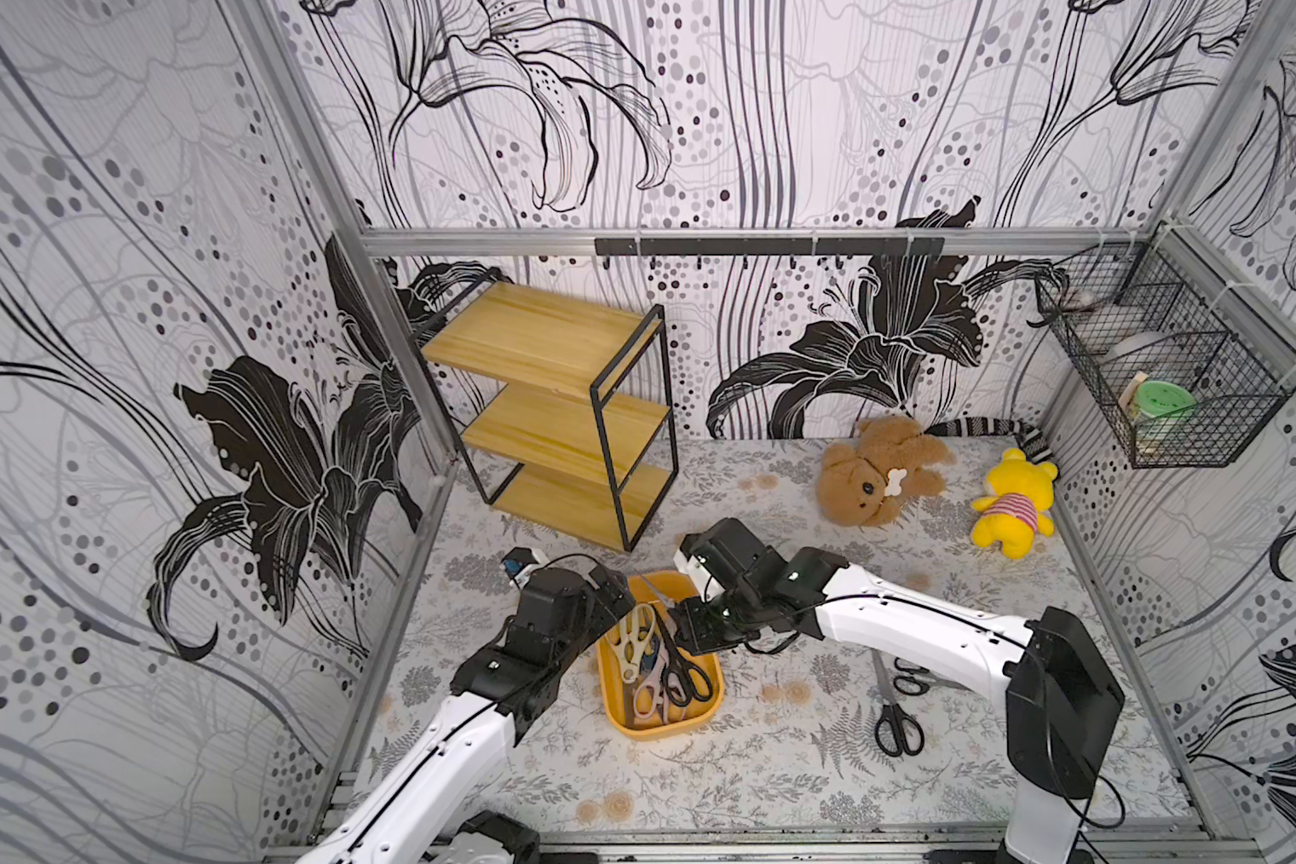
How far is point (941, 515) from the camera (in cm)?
112.0
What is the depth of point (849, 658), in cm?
94.6
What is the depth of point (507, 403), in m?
1.066
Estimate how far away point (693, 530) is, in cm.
110.4
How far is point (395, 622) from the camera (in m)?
1.051
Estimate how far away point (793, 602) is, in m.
0.595
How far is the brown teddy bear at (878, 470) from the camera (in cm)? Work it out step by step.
Actual size ≈ 23.1 cm
Endpoints: (819, 503), (936, 436)
Size in the image = sqrt((936 - 819)^2 + (503 - 436)^2) = 135 px
Focal length ≈ 620 px
Depth = focal length * actual size / size in the image = 620 * 23.1 / 135 = 106.1 cm
